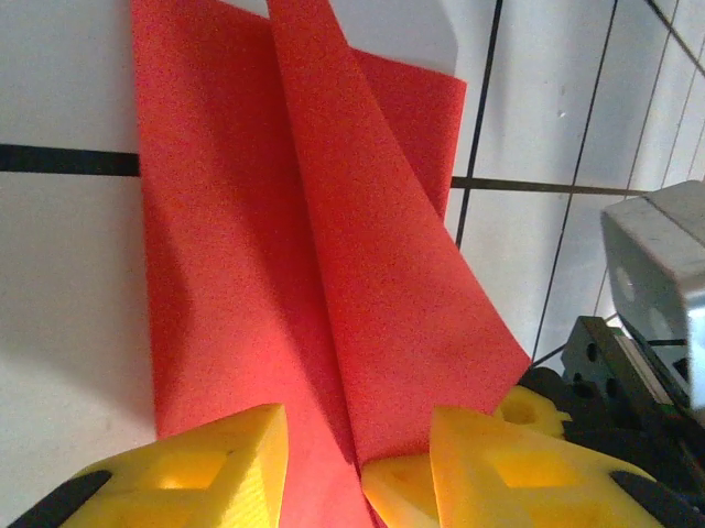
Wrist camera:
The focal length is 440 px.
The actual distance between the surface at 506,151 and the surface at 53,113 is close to 14.5 centimeters.
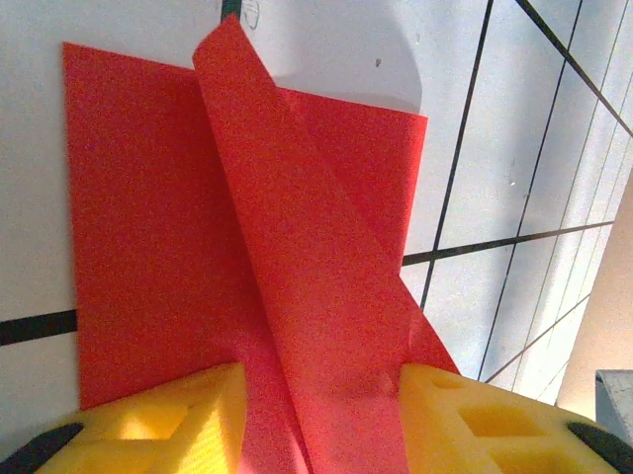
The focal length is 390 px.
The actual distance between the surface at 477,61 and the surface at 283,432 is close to 13.6 centimeters.
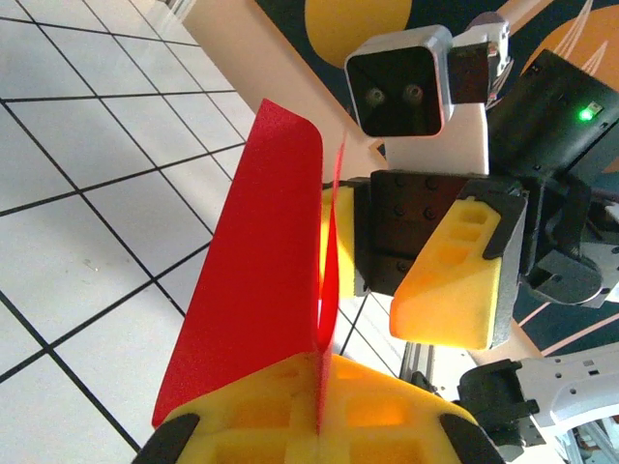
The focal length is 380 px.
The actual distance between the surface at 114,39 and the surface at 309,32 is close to 32.1 centimeters.
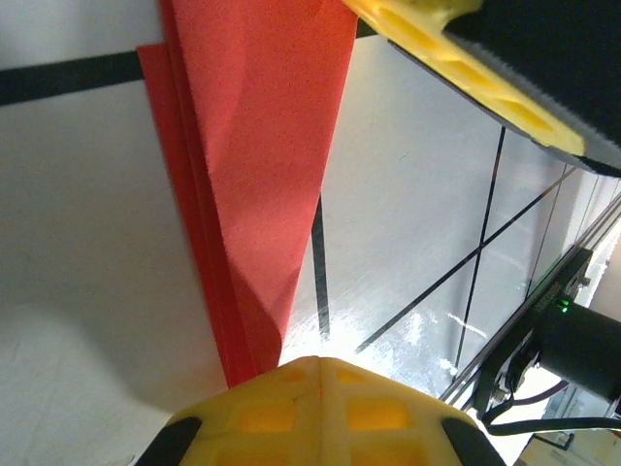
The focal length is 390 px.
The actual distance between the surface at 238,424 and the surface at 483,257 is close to 15.8 centimeters.
